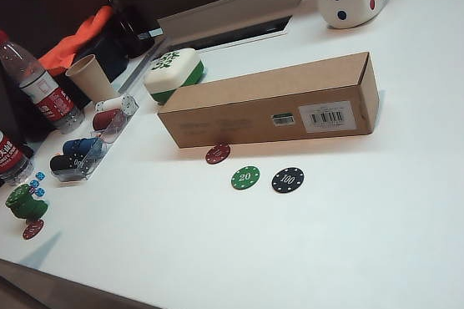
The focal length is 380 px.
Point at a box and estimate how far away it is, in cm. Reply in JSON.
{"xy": [271, 102], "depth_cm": 45.5}
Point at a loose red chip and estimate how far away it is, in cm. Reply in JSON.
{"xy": [33, 229], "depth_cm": 62.1}
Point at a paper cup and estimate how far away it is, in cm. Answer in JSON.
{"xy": [91, 76], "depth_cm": 81.3}
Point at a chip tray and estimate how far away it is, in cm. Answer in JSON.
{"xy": [91, 144], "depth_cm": 66.9}
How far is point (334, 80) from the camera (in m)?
0.42
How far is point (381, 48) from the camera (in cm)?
53.8
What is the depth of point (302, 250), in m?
0.37
